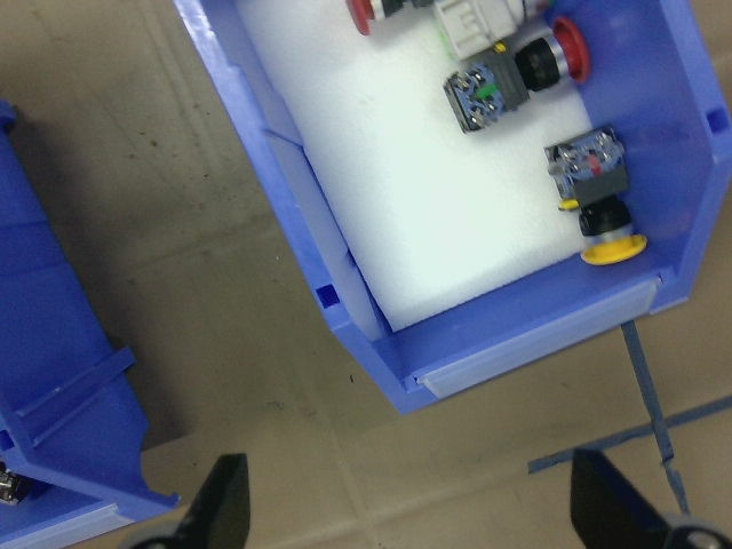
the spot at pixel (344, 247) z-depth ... 34.2 cm
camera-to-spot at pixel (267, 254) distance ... 37.7 cm
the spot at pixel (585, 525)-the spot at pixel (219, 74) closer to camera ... the spot at pixel (585, 525)
